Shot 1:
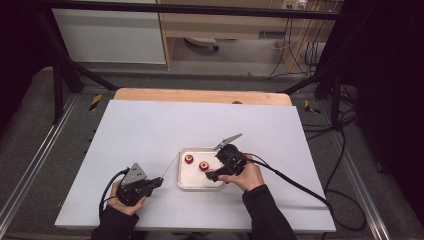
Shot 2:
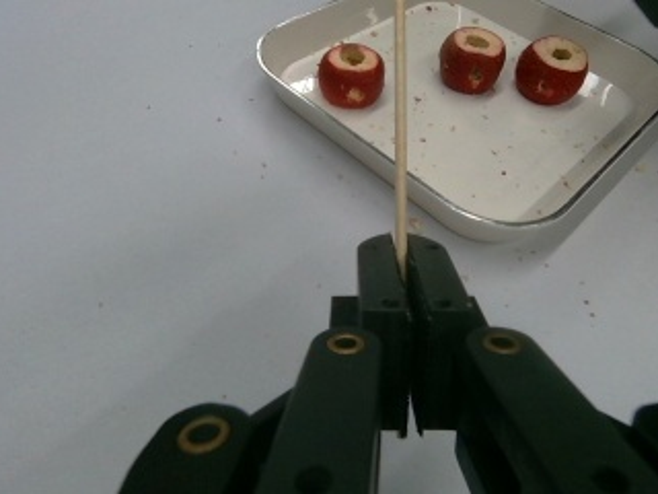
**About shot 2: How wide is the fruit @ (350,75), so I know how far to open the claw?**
Roughly 0.028 meters.

